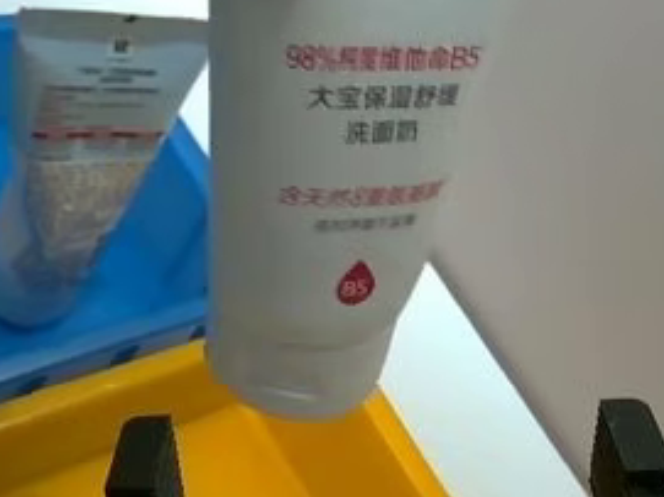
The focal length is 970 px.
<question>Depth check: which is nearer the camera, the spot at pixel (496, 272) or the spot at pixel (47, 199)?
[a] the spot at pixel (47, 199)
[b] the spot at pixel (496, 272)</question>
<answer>[a] the spot at pixel (47, 199)</answer>
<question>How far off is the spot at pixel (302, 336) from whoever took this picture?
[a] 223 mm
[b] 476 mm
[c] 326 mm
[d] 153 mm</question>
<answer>[a] 223 mm</answer>
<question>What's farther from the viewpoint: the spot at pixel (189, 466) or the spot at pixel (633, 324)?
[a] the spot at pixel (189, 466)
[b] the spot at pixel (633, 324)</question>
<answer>[b] the spot at pixel (633, 324)</answer>
